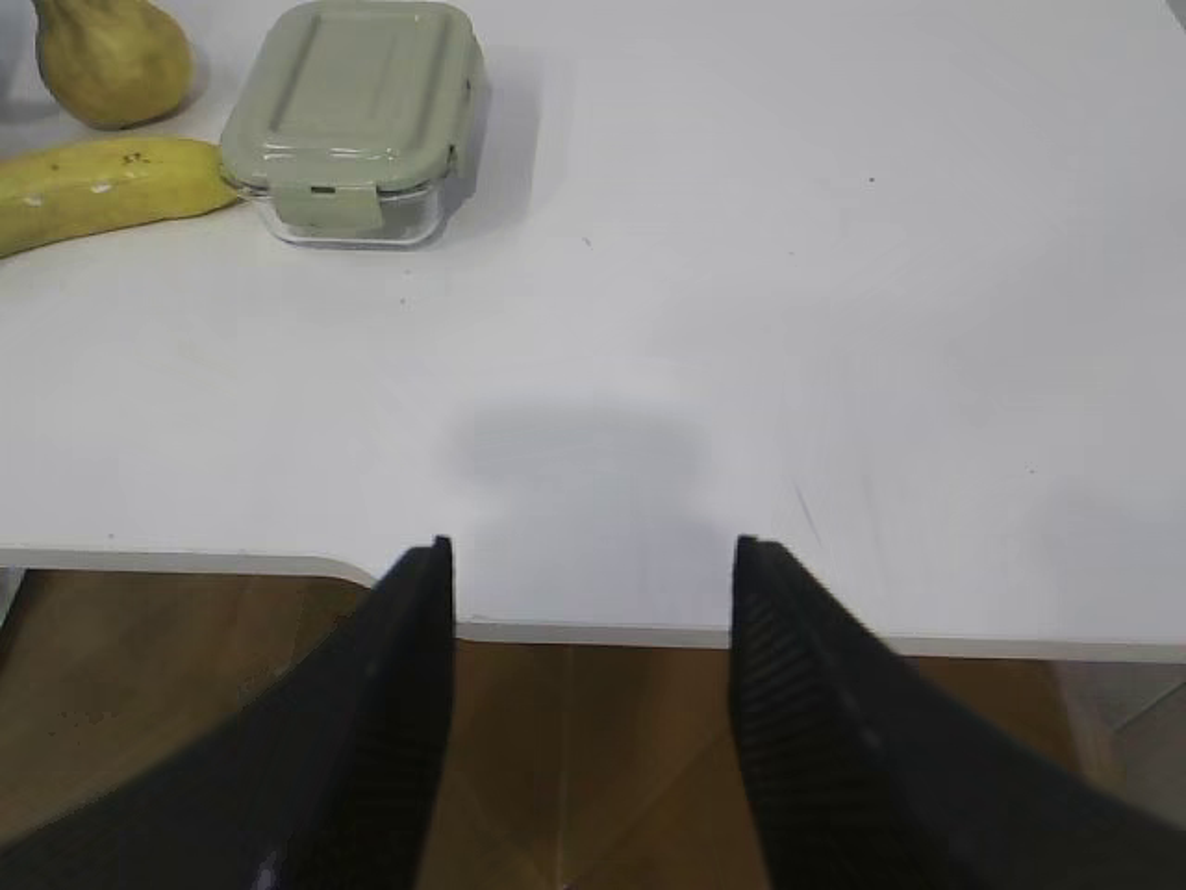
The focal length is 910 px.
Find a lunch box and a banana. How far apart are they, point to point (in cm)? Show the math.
Lunch box: at (354, 114), depth ≈ 39.4 cm
Banana: at (102, 190), depth ≈ 42.6 cm
Gap across the image ≈ 12.8 cm
Depth gap = 42.6 - 39.4 = 3.2 cm
Straight-line distance = √(gap across the image² + depth gap²) = √(12.8² + 3.2²) = 13.2 cm
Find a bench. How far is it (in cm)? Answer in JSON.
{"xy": [892, 279], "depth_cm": 43.2}
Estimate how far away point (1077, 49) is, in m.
0.548
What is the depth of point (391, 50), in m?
0.422
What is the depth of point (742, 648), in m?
0.112
